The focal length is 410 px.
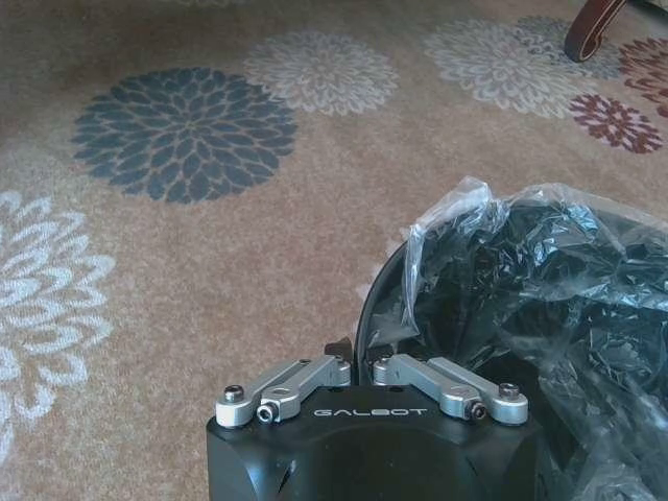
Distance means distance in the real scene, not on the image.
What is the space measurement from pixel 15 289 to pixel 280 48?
718mm

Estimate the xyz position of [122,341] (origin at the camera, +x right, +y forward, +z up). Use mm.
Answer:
(-256, 492, -102)

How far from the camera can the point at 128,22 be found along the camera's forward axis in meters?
0.906

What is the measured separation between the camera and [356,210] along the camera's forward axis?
0.670 m

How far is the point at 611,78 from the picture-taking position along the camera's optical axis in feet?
3.515

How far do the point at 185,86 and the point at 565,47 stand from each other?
3.243 feet

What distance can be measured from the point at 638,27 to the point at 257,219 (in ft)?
4.712

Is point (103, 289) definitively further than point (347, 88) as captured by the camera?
No

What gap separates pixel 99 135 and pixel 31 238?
0.224 m

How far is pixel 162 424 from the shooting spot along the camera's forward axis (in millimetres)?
445

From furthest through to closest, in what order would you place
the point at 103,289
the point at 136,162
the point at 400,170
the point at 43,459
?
the point at 400,170 > the point at 136,162 > the point at 103,289 > the point at 43,459

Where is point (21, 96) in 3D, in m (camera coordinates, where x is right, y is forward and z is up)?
(-0.553, 0.717, 0.282)

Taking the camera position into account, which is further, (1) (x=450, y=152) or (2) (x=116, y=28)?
(2) (x=116, y=28)

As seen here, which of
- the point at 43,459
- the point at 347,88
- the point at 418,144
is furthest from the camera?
the point at 347,88

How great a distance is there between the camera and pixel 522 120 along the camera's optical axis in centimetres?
89.5

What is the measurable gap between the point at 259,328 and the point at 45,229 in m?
0.335

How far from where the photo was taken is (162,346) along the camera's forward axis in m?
0.496

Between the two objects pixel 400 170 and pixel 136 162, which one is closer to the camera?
pixel 136 162

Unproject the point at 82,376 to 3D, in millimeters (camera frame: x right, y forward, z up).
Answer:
(-286, 462, -135)

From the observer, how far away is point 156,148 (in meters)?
0.688

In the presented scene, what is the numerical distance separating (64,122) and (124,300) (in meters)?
0.384

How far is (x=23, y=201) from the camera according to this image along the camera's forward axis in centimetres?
58.8

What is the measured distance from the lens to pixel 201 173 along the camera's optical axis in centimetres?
66.9
